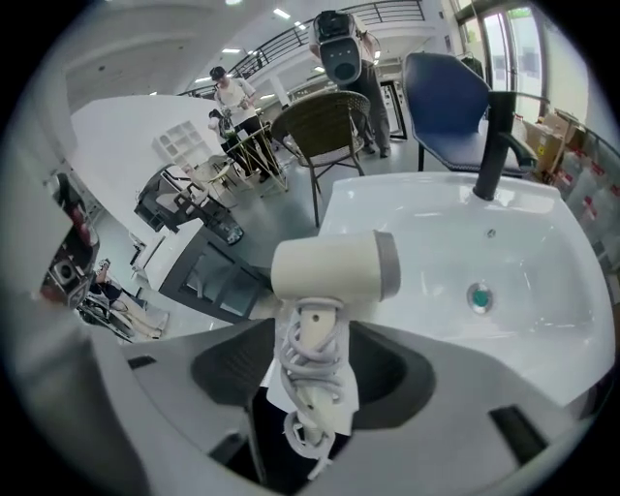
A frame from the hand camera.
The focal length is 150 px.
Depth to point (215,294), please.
Roughly 31.6 inches
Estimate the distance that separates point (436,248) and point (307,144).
Roughly 27.3 inches
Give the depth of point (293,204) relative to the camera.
Roughly 53.5 inches
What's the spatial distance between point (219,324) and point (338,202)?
Roughly 66.4 inches
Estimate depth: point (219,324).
Roughly 50.8 inches
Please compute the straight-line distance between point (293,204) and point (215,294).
Roughly 39.5 inches
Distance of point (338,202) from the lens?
Roughly 11.4 inches
